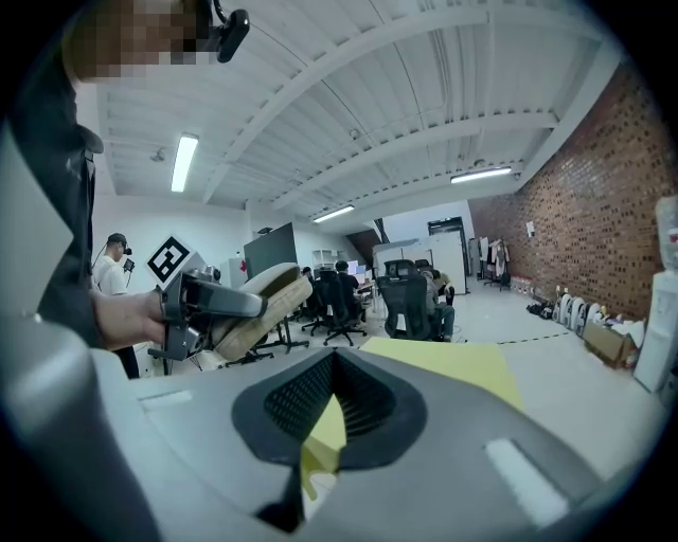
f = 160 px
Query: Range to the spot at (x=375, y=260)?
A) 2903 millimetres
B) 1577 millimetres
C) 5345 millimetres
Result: C
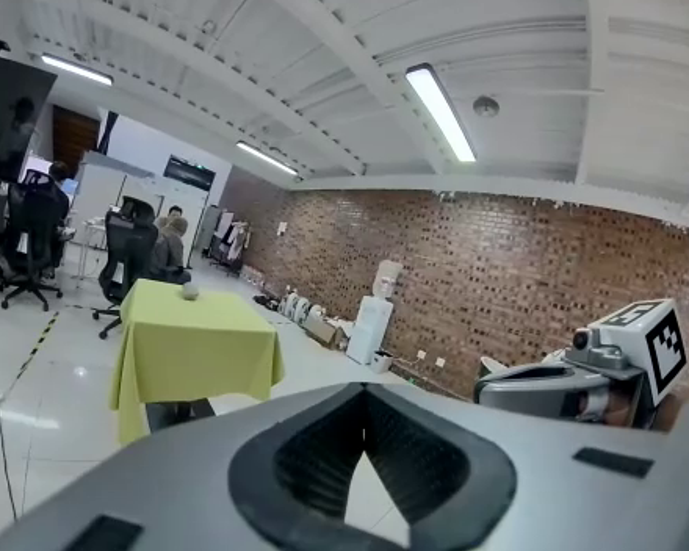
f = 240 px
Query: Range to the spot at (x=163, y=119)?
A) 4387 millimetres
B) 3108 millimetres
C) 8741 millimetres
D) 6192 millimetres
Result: B
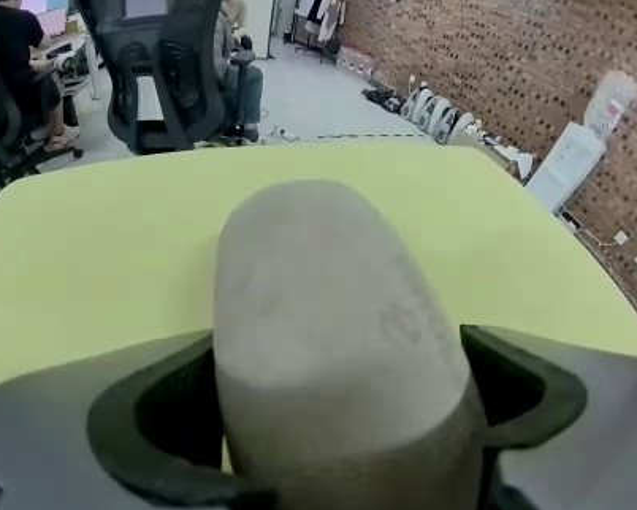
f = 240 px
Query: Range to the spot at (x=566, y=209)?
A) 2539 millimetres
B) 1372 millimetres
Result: B
